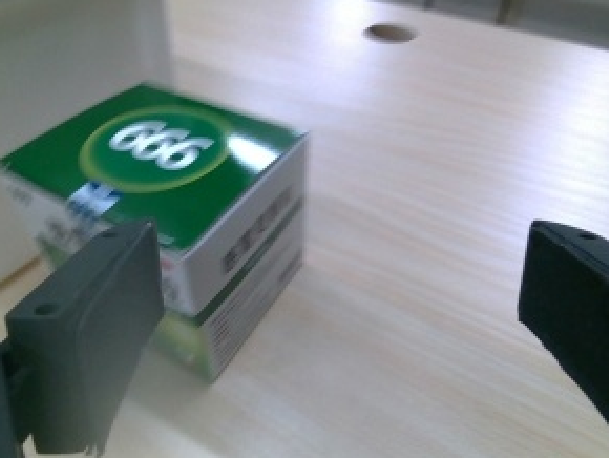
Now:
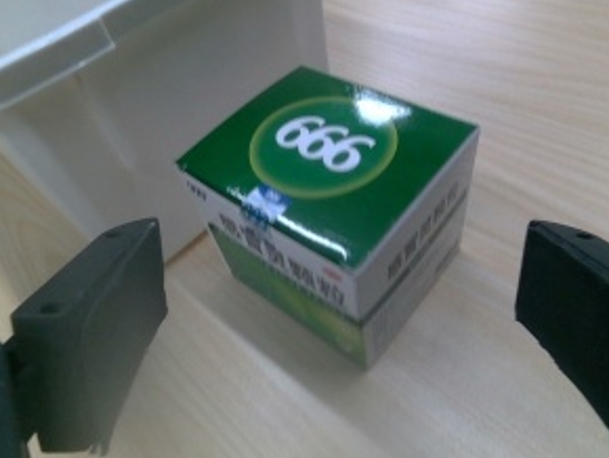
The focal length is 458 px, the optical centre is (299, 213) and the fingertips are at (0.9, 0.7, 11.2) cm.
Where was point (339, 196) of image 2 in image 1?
[171, 190]
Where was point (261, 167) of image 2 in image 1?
[92, 167]
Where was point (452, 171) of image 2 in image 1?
[285, 167]
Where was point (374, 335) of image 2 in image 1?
[216, 340]
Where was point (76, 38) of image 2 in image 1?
out of view
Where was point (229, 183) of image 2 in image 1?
[56, 182]
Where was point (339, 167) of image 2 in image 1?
[173, 165]
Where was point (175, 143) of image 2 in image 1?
[0, 153]
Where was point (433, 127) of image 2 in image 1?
[266, 132]
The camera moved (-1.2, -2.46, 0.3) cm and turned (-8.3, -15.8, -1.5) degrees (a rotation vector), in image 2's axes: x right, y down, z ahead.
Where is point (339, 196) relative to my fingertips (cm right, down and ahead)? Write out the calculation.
Match in image 1: (171, 190)
Lens distortion: small
With the camera's turn undone = (171, 190) rotated by (8.3, 15.8, 1.5) degrees = (301, 123)
Disparity in y = 123 − 196 = -73 px
Pixels from centre = 123 − 213 = -90 px
Depth = (focal length × move down − pixels from centre × move ahead) / disparity = (458 × (-2.46) − (-90) × 0.3) / (-73) = (-1126.68 − (-27)) / (-73) = -1099.68 / (-73) = 15.1 cm
Right of the camera = (x − centre x) × depth / focal length = (339 − 299) × 15.1 / 458 = 1.3 cm
Down from the camera = (y − centre y) × depth / focal length = (196 − 213) × 15.1 / 458 = -0.6 cm
From the fingertips = (right, down, depth) − fingertips = (1.3, -0.6, 15.1) − (0.9, 0.7, 11.2) = (0.4, -1.3, 3.9) cm
Is that point where the fingertips would close? no
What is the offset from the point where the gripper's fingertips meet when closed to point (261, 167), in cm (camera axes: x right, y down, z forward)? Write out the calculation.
Match in image 1: (92, 167)
Lens distortion: small
With the camera's turn undone = (92, 167) rotated by (8.3, 15.8, 1.5) degrees = (229, 101)
Disparity in y = 101 − 167 = -66 px
Pixels from centre = 101 − 213 = -112 px
Depth = (focal length × move down − pixels from centre × move ahead) / disparity = (458 × (-2.46) − (-112) × 0.3) / (-66) = (-1126.68 − (-33.6)) / (-66) = -1093.08 / (-66) = 16.6 cm
Right of the camera = (x − centre x) × depth / focal length = (261 − 299) × 16.6 / 458 = -1.4 cm
Down from the camera = (y − centre y) × depth / focal length = (167 − 213) × 16.6 / 458 = -1.7 cm
From the fingertips = (right, down, depth) − fingertips = (-1.4, -1.7, 16.6) − (0.9, 0.7, 11.2) = (-2.3, -2.4, 5.4) cm
Is that point where the fingertips would close? no
